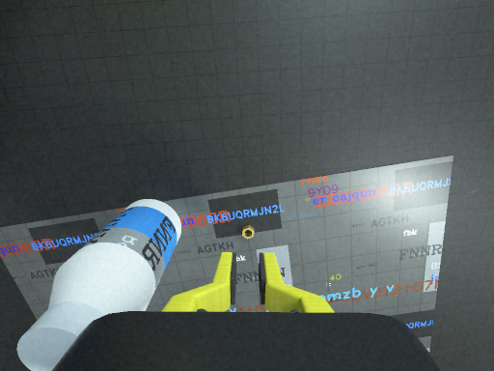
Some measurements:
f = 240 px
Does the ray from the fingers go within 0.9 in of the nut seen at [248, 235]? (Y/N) Y
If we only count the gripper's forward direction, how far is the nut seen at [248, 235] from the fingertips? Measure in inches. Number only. 2.1
